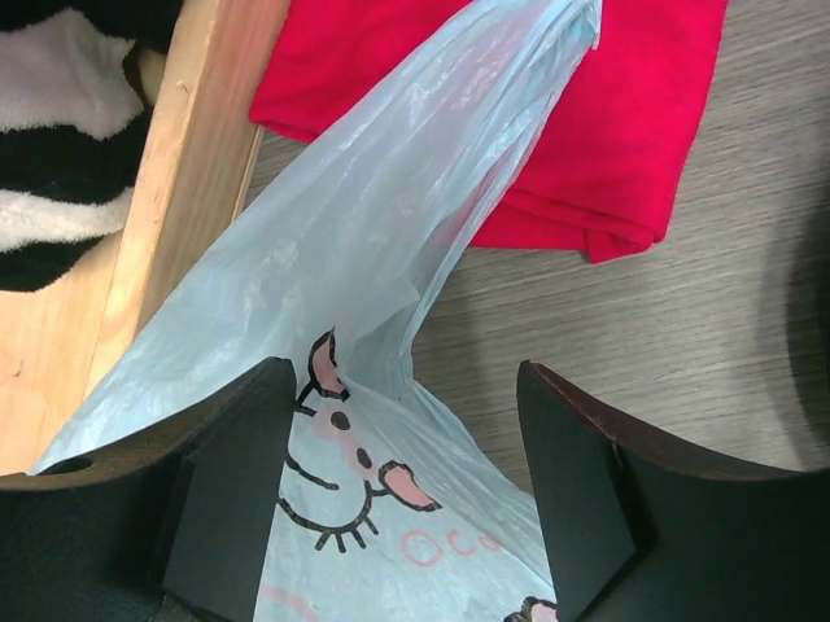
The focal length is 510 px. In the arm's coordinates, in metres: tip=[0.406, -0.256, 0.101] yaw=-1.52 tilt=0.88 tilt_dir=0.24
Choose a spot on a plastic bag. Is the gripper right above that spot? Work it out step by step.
Plastic bag: pixel (375, 233)
Spot straight below the gripper: (447, 351)
Error right in the image ≈ -0.014 m
Error up in the image ≈ 0.045 m
Image right, in the arm's axes = (cos(yaw), sin(yaw)) = (cos(-1.52), sin(-1.52)) = (0.051, -0.999)
Image up, in the arm's axes = (-sin(yaw), cos(yaw)) = (0.999, 0.051)
Move = error right * image right + error up * image up = -0.014 * (0.051, -0.999) + 0.045 * (0.999, 0.051) = (0.044, 0.016) m
Target = tip + move = (0.406, -0.256) + (0.044, 0.016) = (0.450, -0.240) m
Length of the move = sqrt(0.044^2 + 0.016^2) = 0.047 m
Lined up (within 0.02 m)? 0.047 >= 0.02, so no
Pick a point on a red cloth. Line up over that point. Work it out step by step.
Red cloth: pixel (624, 128)
Spot straight below the gripper: (447, 351)
Error right in the image ≈ 0.071 m
Error up in the image ≈ 0.086 m
Image right, in the arm's axes = (cos(yaw), sin(yaw)) = (cos(-1.52), sin(-1.52)) = (0.051, -0.999)
Image up, in the arm's axes = (-sin(yaw), cos(yaw)) = (0.999, 0.051)
Move = error right * image right + error up * image up = 0.071 * (0.051, -0.999) + 0.086 * (0.999, 0.051) = (0.090, -0.067) m
Target = tip + move = (0.406, -0.256) + (0.090, -0.067) = (0.496, -0.323) m
Length of the move = sqrt(0.090^2 + (-0.067)^2) = 0.112 m
Lined up before the move (within 0.02 m)? 0.112 >= 0.02, so no
